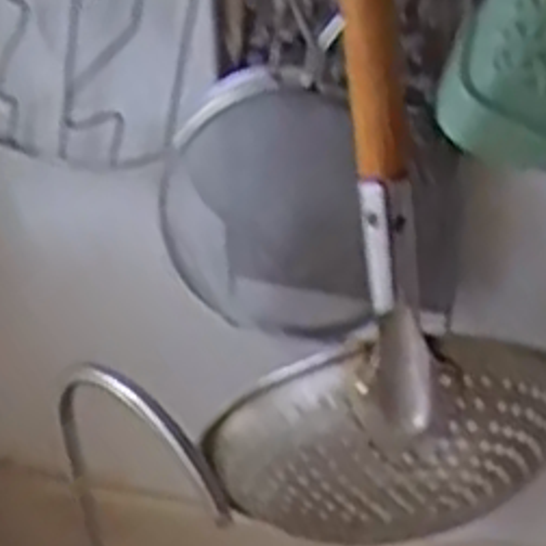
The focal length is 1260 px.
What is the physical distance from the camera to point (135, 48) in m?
0.55

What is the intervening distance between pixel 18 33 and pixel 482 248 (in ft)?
0.73

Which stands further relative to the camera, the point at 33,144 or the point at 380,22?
the point at 33,144

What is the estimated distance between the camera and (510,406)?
0.52 metres

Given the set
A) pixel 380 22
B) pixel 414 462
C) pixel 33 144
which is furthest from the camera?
pixel 33 144

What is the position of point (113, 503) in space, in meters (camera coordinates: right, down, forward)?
(-0.091, 0.133, 0.734)

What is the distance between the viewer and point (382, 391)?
510mm

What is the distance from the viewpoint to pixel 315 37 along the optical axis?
500 millimetres

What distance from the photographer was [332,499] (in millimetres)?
551

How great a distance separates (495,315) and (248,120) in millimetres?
155

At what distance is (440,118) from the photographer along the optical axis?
0.45 metres

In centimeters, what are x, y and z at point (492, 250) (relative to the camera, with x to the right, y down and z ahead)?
(10.0, -1.1, 56.9)

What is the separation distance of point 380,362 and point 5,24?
21.7 centimetres

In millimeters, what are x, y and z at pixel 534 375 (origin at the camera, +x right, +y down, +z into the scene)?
(111, 44, 528)

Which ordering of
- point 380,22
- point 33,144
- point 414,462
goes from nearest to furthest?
point 380,22
point 414,462
point 33,144

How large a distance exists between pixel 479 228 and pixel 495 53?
0.498 ft

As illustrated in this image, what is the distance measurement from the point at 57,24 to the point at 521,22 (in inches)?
8.83

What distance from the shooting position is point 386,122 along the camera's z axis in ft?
1.53

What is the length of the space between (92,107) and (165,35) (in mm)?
55

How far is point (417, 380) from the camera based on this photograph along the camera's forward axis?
1.663 feet

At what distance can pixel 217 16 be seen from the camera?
0.52m
